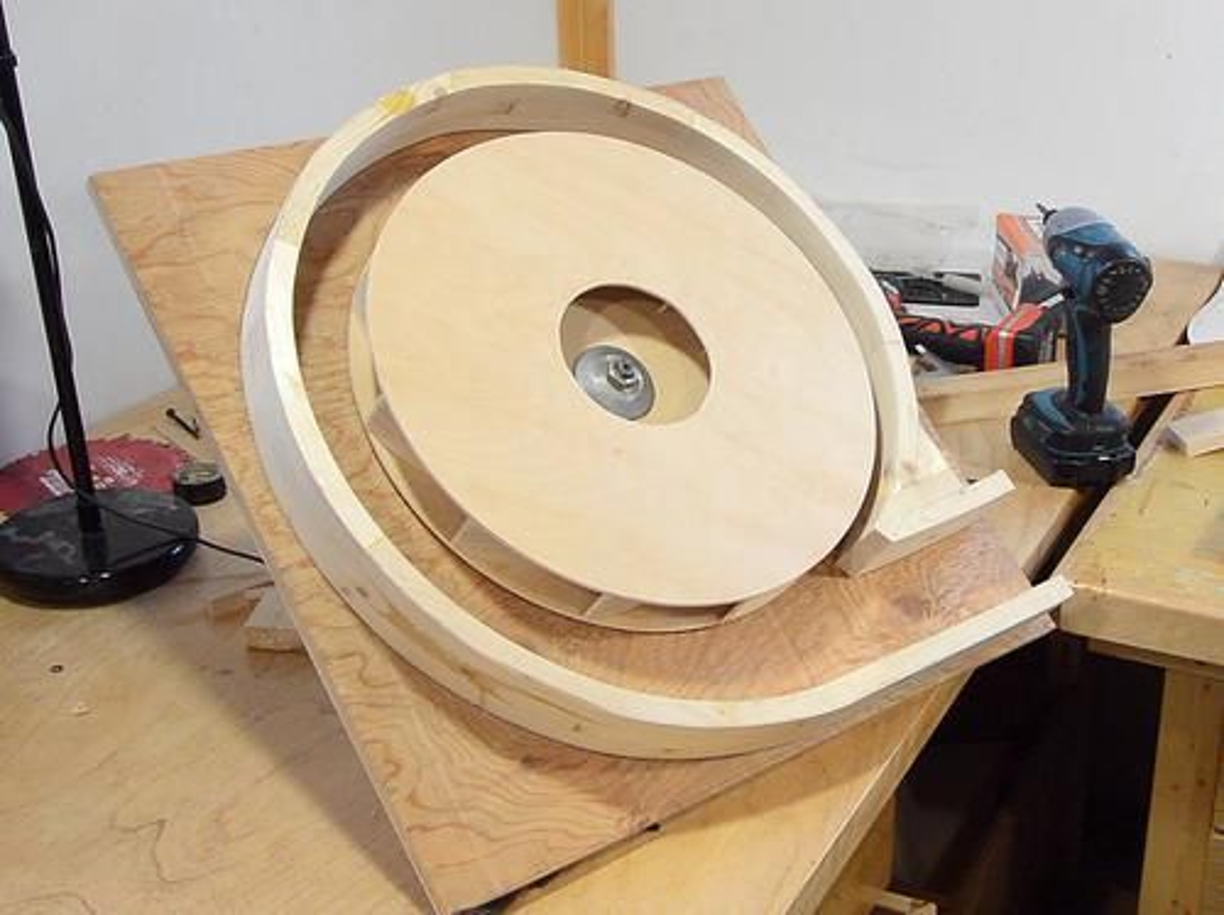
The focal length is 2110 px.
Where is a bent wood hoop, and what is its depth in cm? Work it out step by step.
Position in the image: (456, 627)
Edges: (302, 179), (867, 693)
Apparent size = √((867 − 302)² + (693 − 179)²) = 764 px
Actual size ≈ 52.1 cm
Depth = focal length × actual size ÷ apparent size = 2110 × 52.1 ÷ 764 = 143.9 cm
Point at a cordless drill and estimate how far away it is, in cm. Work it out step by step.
Position in the image: (1090, 316)
Edges: (1071, 485), (1097, 216)
Apparent size = √((1097 − 1071)² + (485 − 216)²) = 270 px
Actual size ≈ 23.6 cm
Depth = focal length × actual size ÷ apparent size = 2110 × 23.6 ÷ 270 = 184.4 cm
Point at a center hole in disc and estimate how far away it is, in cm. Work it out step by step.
Position in the image: (635, 355)
Edges: (569, 304), (698, 404)
Apparent size = √((698 − 569)² + (404 − 304)²) = 163 px
Actual size ≈ 12.4 cm
Depth = focal length × actual size ÷ apparent size = 2110 × 12.4 ÷ 163 = 160.5 cm
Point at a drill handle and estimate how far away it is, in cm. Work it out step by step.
Position in the image: (1088, 358)
Edges: (1080, 304), (1093, 414)
Apparent size = √((1093 − 1080)² + (414 − 304)²) = 111 px
Actual size ≈ 9.6 cm
Depth = focal length × actual size ÷ apparent size = 2110 × 9.6 ÷ 111 = 182.5 cm
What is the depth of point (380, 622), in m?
1.402
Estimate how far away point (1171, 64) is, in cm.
235.5
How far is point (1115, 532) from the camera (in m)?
1.769
